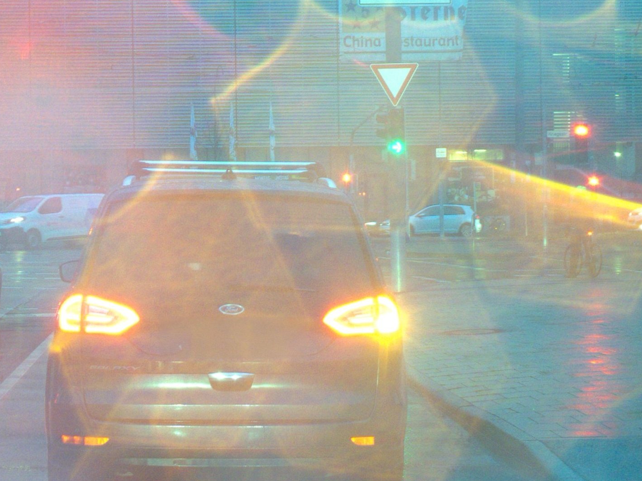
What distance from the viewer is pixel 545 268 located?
26.8m

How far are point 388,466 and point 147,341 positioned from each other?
1.26m

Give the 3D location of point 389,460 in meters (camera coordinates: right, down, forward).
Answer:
(0.32, 1.01, 7.18)

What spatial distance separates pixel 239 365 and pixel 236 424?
0.92 ft

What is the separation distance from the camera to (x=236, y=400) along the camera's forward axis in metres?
7.06

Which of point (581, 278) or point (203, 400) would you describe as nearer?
point (203, 400)

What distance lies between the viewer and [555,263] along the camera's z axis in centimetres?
2686

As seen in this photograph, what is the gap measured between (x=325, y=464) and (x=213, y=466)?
515 mm

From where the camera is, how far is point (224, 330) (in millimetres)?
7166

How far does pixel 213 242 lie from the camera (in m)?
7.18

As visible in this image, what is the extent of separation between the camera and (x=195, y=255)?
281 inches

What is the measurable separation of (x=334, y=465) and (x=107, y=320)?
1243mm

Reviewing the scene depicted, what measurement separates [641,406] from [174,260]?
5393 millimetres

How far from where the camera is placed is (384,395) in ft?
23.8

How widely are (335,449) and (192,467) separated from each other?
0.66 meters

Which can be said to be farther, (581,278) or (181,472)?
(581,278)

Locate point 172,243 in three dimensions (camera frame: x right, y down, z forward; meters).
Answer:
(-0.69, 0.02, 7.13)

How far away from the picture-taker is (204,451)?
7093mm

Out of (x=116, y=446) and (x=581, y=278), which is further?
(x=581, y=278)

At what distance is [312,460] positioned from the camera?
7.12 m

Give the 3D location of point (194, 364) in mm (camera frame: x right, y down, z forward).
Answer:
(-581, 566, 7097)
